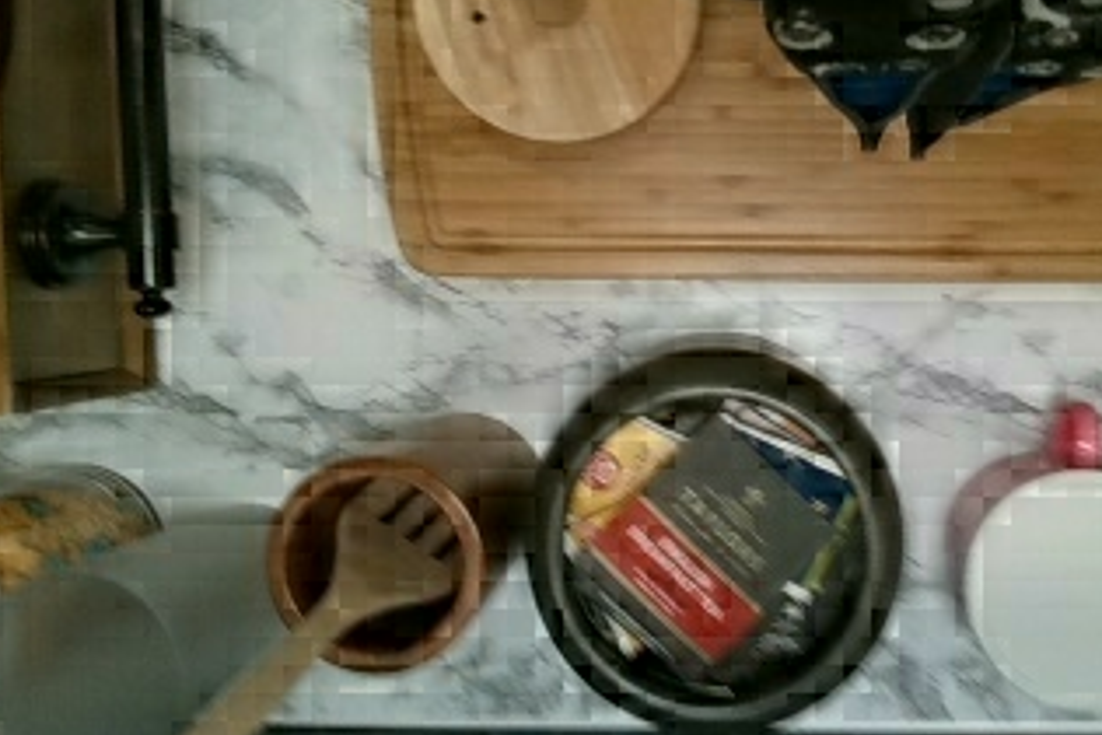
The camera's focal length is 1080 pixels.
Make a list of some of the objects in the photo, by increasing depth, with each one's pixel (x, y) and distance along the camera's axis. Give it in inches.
round black bowl: [659, 698], 17.9 in
brown utensil holder: [477, 470], 19.4 in

